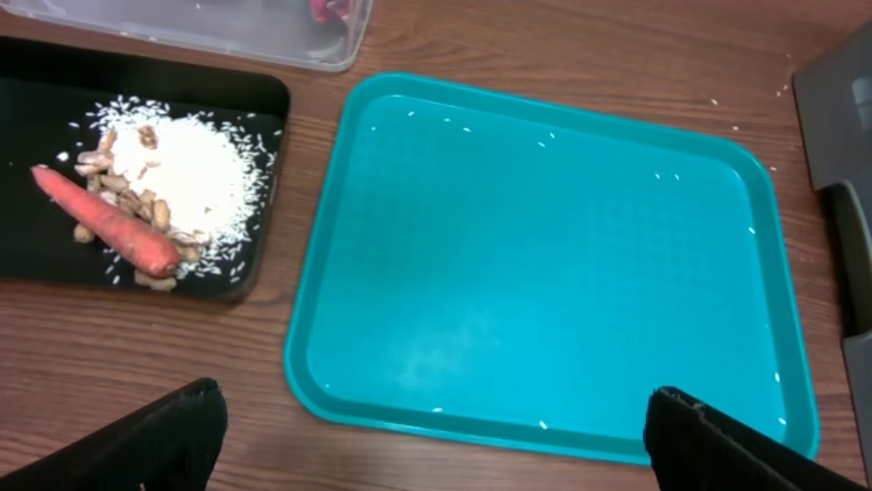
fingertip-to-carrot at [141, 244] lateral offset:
198 mm left
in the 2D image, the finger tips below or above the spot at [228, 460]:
above
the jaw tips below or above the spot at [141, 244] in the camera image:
below
